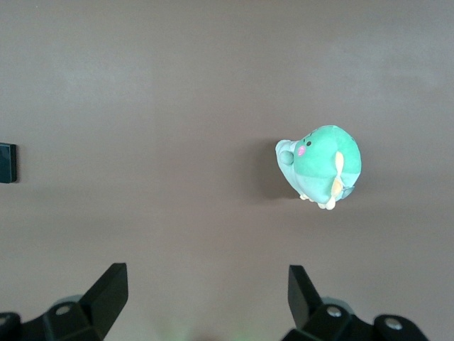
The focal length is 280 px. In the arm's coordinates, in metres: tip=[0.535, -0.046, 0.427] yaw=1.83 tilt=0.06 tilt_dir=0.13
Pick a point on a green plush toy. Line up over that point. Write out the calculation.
Green plush toy: at (320, 165)
Where the gripper would land: (223, 164)
Error right in the picture ≈ 0.151 m
Error up in the picture ≈ 0.022 m
Picture right, in the arm's axes = (cos(yaw), sin(yaw)) = (cos(1.83), sin(1.83)) = (-0.256, 0.967)
Picture up, in the arm's axes = (-sin(yaw), cos(yaw)) = (-0.967, -0.256)
Move = error right × picture right + error up × picture up = 0.151 × (-0.256, 0.967) + 0.022 × (-0.967, -0.256) = (-0.060, 0.140) m
Goal = tip + move = (0.535, -0.046) + (-0.060, 0.140) = (0.475, 0.094) m
Distance to move = √((-0.060)² + 0.140²) = 0.152 m
Lined up already (within 0.02 m)? 0.152 ≥ 0.02, so no
